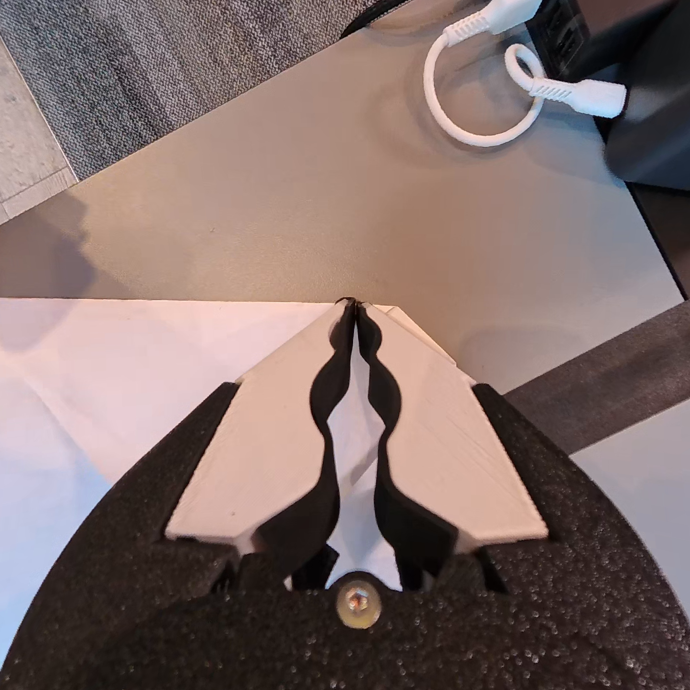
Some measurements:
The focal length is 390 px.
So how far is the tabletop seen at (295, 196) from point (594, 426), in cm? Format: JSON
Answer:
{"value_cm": 14.6}
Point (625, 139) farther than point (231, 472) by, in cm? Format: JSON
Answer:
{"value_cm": 5.7}
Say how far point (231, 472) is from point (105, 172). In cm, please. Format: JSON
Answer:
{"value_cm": 14.4}
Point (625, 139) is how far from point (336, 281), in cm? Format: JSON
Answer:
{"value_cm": 11.0}
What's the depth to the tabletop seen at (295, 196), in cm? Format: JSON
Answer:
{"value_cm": 15.5}
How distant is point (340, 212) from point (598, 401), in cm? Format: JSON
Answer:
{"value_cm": 12.4}
